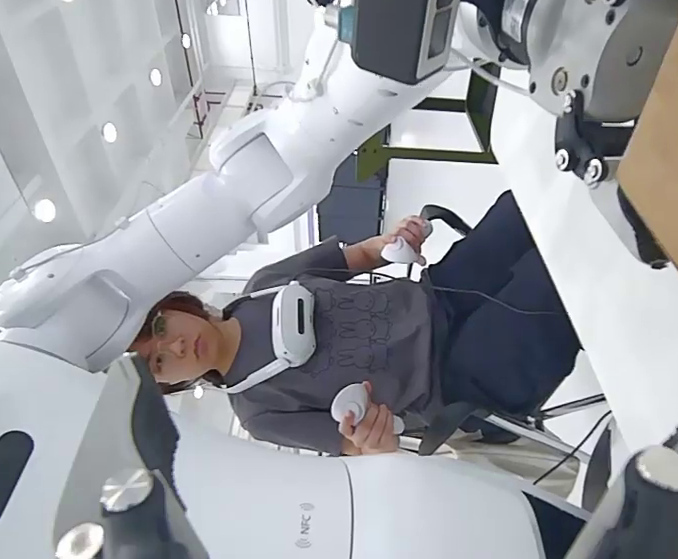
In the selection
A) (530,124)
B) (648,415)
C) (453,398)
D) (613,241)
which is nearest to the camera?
(648,415)

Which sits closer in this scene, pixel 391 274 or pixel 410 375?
pixel 410 375

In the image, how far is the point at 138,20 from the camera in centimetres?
641.0

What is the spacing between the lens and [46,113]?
5.250m

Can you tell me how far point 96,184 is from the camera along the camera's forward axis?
19.522 ft

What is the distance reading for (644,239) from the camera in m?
0.195

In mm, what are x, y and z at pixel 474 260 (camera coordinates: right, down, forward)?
(247, -41, 872)

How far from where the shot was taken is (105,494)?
0.262 feet

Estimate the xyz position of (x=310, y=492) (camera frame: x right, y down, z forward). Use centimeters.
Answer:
(-2.8, 18.5, 41.2)

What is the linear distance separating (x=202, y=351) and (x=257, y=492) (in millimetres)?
550

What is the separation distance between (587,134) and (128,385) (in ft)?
0.677

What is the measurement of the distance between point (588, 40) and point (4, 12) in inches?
235.91

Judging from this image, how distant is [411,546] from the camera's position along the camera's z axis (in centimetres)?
38.7

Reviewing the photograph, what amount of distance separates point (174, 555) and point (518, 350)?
0.774 meters

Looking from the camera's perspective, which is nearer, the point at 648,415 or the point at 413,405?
the point at 648,415

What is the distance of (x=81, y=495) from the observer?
88mm

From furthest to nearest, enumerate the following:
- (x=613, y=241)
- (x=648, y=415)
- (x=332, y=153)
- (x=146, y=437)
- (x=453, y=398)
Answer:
(x=453, y=398)
(x=332, y=153)
(x=613, y=241)
(x=648, y=415)
(x=146, y=437)

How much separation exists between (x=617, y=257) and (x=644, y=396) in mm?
105

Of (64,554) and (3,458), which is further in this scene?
(3,458)

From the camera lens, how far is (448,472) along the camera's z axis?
456 mm

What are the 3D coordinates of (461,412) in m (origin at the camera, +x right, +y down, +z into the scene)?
(0.216, 0.237, 0.832)

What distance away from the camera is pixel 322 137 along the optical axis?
1.464 feet

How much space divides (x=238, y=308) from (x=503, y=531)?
2.396 ft
